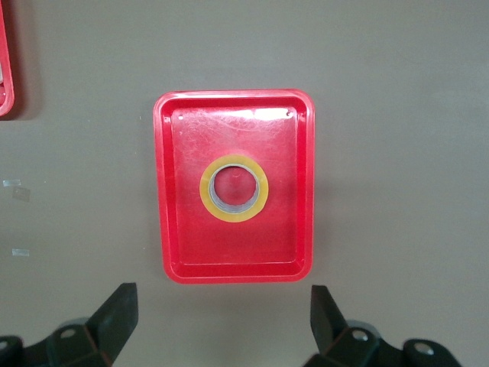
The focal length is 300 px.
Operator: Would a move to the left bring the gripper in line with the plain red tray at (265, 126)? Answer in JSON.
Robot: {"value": false}
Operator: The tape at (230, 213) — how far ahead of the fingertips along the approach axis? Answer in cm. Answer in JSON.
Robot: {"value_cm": 32.4}
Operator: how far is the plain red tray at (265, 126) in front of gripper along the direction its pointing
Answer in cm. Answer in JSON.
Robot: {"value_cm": 36.7}
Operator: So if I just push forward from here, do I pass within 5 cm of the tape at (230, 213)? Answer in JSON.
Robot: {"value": true}
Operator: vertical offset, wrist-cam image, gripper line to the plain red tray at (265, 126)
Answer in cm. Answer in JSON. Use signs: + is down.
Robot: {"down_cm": -11.9}
